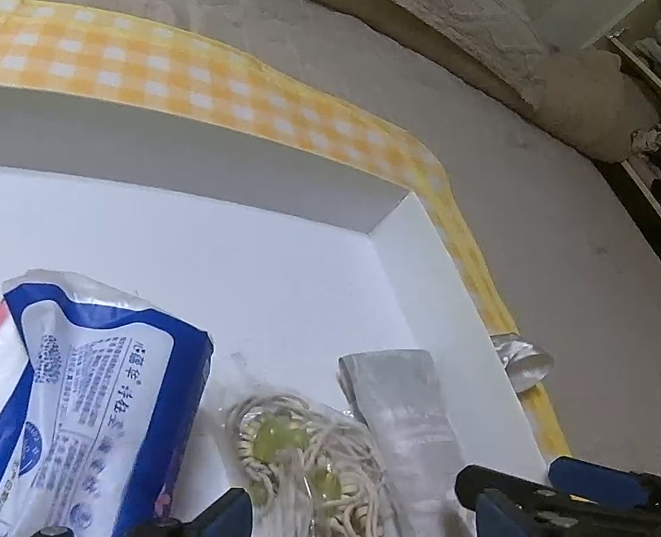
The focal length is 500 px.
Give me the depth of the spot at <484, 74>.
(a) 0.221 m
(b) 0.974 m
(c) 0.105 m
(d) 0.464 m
b
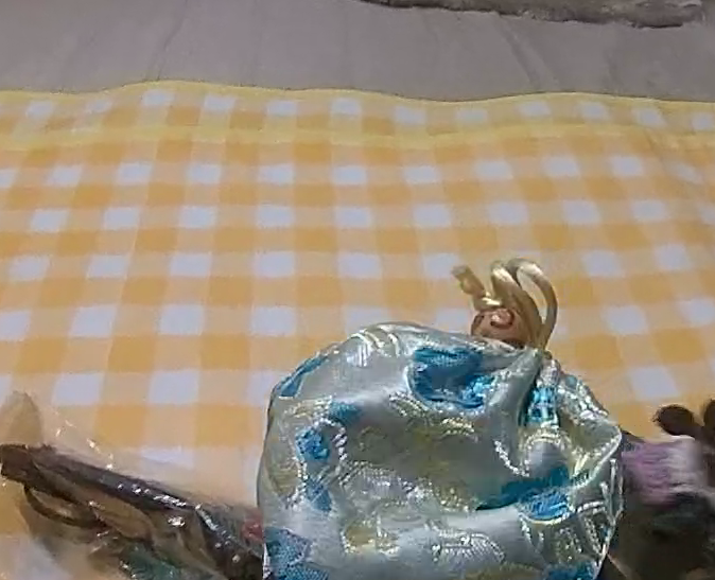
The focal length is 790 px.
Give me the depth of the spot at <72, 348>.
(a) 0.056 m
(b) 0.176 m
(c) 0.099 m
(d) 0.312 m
d
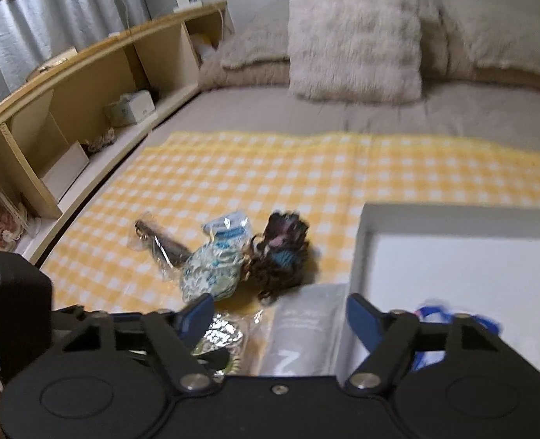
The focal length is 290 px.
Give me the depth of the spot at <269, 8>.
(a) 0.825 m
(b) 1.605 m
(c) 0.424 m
a
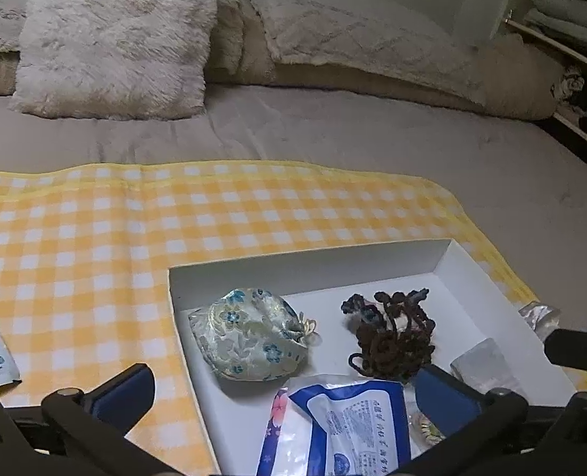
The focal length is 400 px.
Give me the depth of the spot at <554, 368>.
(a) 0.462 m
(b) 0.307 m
b
